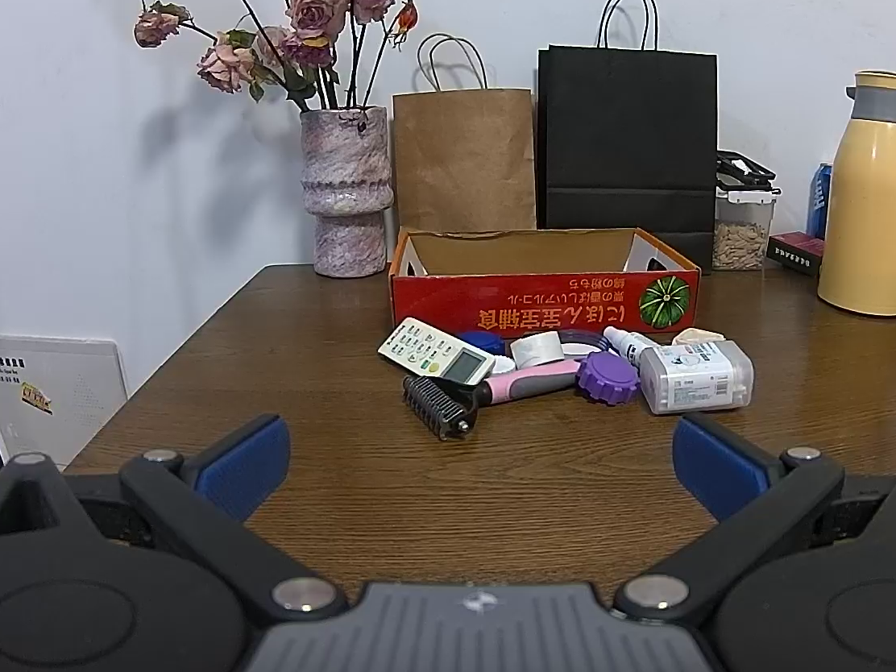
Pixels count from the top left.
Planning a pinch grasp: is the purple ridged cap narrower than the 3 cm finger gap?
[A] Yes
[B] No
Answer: B
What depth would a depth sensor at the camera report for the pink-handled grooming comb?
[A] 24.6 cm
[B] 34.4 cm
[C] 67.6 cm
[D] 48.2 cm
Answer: D
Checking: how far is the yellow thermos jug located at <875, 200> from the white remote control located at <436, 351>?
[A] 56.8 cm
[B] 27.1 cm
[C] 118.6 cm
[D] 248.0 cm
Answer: A
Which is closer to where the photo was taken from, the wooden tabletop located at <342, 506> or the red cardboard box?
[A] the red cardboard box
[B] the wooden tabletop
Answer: B
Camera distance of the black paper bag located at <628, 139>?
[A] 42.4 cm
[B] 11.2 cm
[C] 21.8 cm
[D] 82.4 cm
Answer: D
